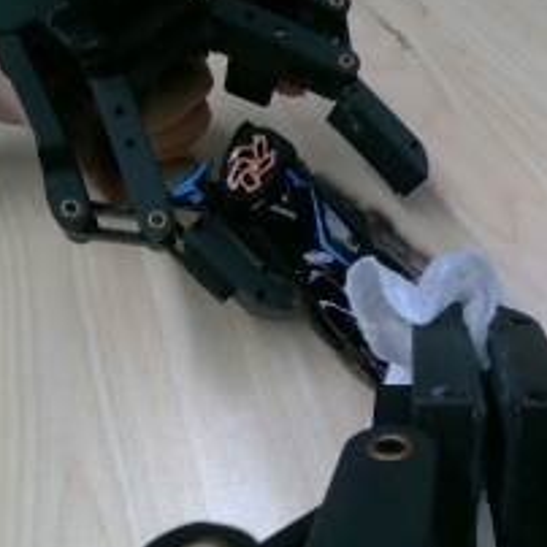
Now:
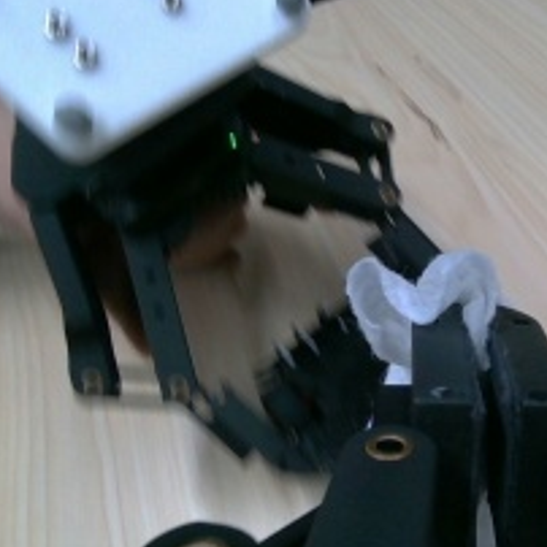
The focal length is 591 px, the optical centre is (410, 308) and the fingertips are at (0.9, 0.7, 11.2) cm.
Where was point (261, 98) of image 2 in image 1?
out of view
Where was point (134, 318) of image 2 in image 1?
[107, 166]
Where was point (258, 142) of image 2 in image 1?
out of view
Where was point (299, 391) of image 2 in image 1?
[278, 240]
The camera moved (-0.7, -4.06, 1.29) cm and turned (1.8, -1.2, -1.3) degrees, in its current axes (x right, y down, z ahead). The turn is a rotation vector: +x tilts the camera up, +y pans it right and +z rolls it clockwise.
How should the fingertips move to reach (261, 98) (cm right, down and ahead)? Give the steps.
Match in image 1: out of view, so can't triangulate
Depth by eye ≈ 18.5 cm
Right of the camera = (x − centre x) × depth / focal length = (261 − 410) × 18.5 / 591 = -4.7 cm
Down from the camera = (y − centre y) × depth / focal length = (98 − 308) × 18.5 / 591 = -6.6 cm
From the fingertips = (right, down, depth) − fingertips = (-4.7, -6.6, 18.5) − (0.9, 0.7, 11.2) = (-5.6, -7.3, 7.3) cm
Between the fingers? no
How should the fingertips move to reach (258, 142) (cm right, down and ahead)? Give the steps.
Match in image 1: out of view, so can't triangulate
Depth by eye ≈ 18.2 cm
Right of the camera = (x − centre x) × depth / focal length = (258 − 410) × 18.2 / 591 = -4.7 cm
Down from the camera = (y − centre y) × depth / focal length = (142 − 308) × 18.2 / 591 = -5.1 cm
From the fingertips = (right, down, depth) − fingertips = (-4.7, -5.1, 18.2) − (0.9, 0.7, 11.2) = (-5.6, -5.8, 7.0) cm
Between the fingers? no
